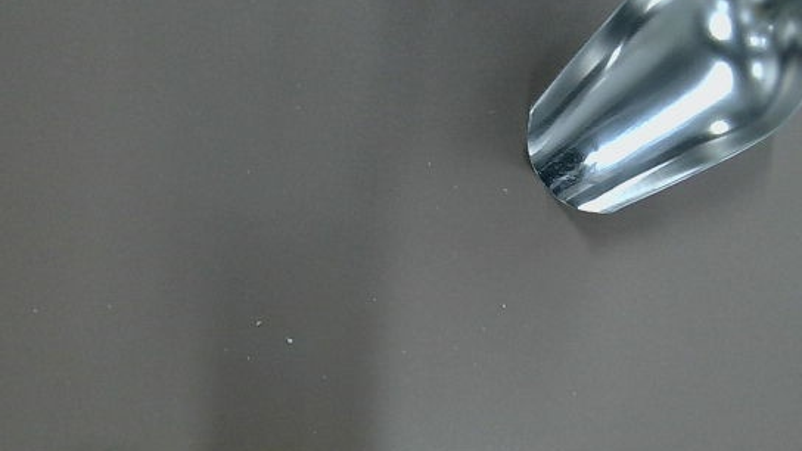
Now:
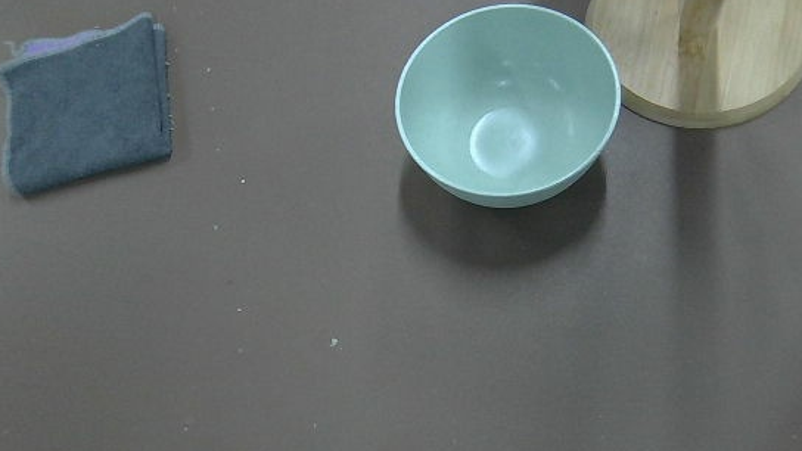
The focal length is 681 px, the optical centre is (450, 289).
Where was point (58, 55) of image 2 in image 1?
out of view
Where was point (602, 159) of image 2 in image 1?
out of view
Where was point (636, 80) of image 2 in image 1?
out of view
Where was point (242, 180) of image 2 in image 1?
out of view
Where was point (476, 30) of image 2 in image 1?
out of view
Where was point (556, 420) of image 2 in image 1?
[249, 87]
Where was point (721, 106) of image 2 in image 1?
out of view
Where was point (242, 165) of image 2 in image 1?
out of view
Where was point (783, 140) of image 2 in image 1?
out of view
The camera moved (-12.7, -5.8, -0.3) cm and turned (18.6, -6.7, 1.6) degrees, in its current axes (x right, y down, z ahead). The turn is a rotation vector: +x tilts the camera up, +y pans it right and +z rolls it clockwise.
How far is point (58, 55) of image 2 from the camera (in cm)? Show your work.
Match in image 1: out of view, so can't triangulate
Estimated depth ≈ 52.2 cm
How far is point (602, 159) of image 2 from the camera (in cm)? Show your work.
Match in image 1: out of view, so can't triangulate
Estimated depth ≈ 44.7 cm
